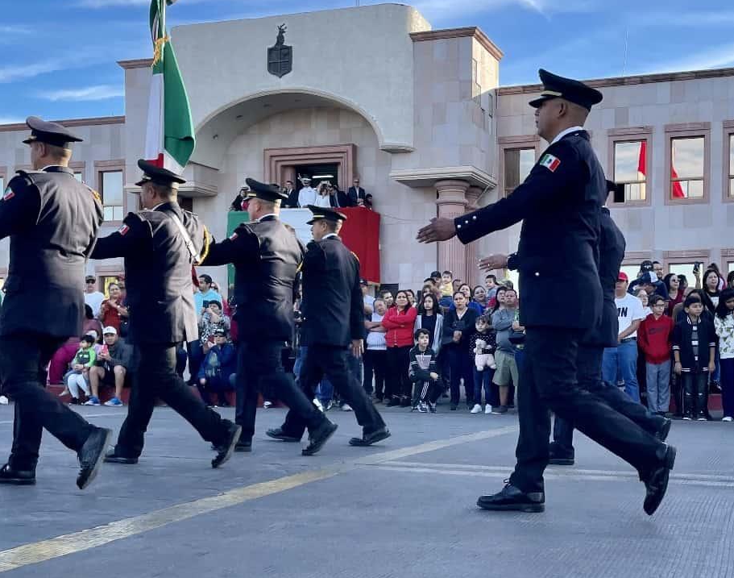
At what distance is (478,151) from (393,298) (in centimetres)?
1254

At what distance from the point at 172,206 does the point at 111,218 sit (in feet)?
91.7

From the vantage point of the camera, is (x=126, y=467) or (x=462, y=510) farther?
(x=126, y=467)

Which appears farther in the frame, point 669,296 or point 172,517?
point 669,296

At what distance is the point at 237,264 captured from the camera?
8.48m

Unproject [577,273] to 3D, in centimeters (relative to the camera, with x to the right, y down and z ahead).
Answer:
(100, -7, 561)

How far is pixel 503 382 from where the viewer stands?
15622 mm

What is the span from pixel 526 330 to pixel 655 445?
2.65 ft

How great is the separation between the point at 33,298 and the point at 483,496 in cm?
266

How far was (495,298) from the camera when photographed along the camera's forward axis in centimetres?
1704

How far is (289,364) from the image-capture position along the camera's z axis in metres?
16.8

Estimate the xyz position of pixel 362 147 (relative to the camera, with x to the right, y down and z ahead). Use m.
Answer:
(-0.13, -3.93, 32.37)

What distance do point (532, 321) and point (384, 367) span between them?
1134cm

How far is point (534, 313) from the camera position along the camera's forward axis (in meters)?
5.61

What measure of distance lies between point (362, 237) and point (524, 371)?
24831 millimetres

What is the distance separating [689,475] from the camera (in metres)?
7.47

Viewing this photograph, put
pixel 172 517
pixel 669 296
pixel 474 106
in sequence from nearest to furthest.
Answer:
pixel 172 517 < pixel 669 296 < pixel 474 106

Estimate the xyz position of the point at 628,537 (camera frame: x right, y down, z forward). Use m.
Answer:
(1.12, 1.06, 5.07)

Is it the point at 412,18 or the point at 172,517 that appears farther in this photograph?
the point at 412,18

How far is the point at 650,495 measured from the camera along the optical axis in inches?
214

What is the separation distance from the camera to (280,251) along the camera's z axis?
863cm

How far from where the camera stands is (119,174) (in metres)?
34.7

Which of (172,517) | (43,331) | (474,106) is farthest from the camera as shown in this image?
(474,106)
